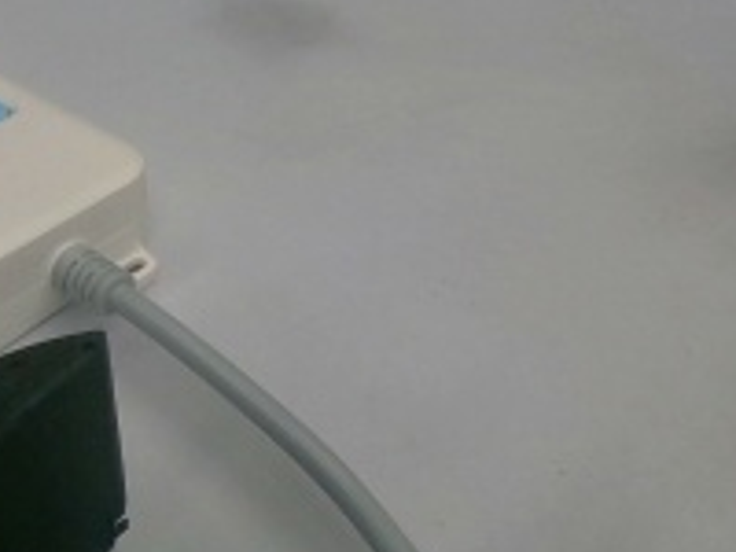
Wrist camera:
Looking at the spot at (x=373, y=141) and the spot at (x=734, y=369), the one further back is the spot at (x=373, y=141).
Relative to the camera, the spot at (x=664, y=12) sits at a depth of 0.457 m.
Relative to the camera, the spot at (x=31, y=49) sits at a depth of 0.303 m.
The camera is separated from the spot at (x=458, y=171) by 0.295 m.
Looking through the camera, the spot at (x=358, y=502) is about 0.165 m away.
